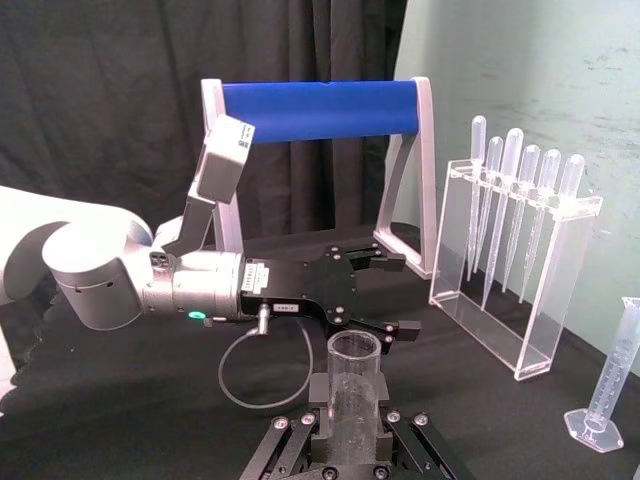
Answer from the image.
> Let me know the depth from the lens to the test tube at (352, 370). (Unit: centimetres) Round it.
About 14 cm
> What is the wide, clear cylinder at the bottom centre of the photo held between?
The wide, clear cylinder is between the black jaws of the gripper at the bottom of the photo.
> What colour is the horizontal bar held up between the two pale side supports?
The horizontal bar is blue.
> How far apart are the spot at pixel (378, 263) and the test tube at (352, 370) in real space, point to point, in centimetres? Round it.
About 24 cm
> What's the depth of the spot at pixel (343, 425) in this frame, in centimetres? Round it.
About 14 cm
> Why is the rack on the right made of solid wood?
The rack isn't solid wood; it is made of a clear, see-through material.
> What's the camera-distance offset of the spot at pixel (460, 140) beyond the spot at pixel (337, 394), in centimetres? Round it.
About 91 cm
